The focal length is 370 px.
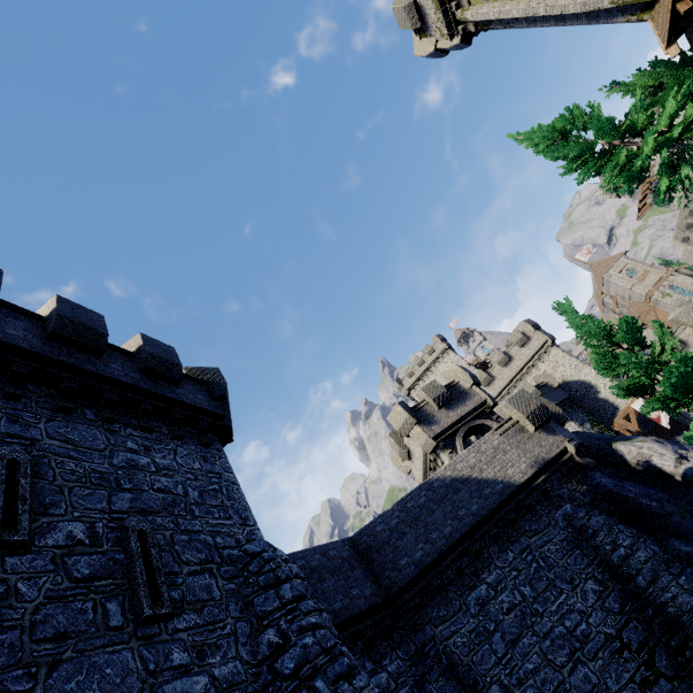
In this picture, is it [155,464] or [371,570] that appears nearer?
[155,464]

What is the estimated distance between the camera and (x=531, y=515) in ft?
49.1

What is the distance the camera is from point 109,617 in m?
5.82

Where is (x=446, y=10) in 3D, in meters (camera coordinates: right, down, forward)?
(5.50, -18.34, 19.95)

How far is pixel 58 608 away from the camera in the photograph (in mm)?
5452

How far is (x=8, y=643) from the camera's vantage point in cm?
478

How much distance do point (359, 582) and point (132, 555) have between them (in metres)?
8.90

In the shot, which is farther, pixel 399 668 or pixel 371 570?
pixel 371 570

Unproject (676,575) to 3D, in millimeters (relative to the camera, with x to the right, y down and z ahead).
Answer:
(10882, 7553, 11908)

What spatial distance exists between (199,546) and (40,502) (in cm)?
316

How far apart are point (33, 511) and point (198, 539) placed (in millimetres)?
3204

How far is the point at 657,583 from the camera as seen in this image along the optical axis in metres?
12.1

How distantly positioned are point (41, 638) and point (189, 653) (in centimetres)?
222

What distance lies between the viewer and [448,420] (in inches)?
911

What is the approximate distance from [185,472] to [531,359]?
3936 cm

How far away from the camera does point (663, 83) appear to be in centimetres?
1964

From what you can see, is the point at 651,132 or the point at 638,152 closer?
the point at 651,132

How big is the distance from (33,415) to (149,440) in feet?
8.72

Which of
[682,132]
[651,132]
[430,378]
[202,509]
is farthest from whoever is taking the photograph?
[430,378]

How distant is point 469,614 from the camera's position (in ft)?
42.3

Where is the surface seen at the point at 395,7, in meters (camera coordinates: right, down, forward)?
(2.93, -19.90, 21.50)

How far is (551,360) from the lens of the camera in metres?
39.5

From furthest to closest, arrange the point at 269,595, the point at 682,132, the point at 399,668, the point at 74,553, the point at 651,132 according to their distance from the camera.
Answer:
the point at 682,132
the point at 651,132
the point at 399,668
the point at 269,595
the point at 74,553
